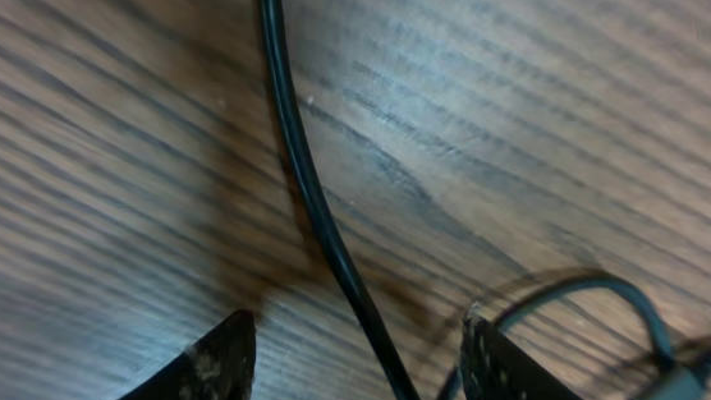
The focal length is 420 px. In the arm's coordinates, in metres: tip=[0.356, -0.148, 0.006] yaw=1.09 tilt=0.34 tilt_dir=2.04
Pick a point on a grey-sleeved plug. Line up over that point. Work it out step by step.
Grey-sleeved plug: at (671, 396)
Going straight down, the gripper lands at: (351, 312)
Error right in the image ~ 0.101 m
Error up in the image ~ -0.035 m
Image right, in the arm's axes = (cos(yaw), sin(yaw)) = (cos(1.09), sin(1.09)) = (0.462, 0.887)
Image up, in the arm's axes = (-sin(yaw), cos(yaw)) = (-0.887, 0.462)
Move = error right * image right + error up * image up = 0.101 * (0.462, 0.887) + (-0.035) * (-0.887, 0.462) = (0.078, 0.073) m
Goal = tip + move = (0.356, -0.148) + (0.078, 0.073) = (0.434, -0.075) m
Distance to move = sqrt(0.078**2 + 0.073**2) = 0.107 m
Lined up to begin with (within 0.02 m)? 0.107 >= 0.02, so no
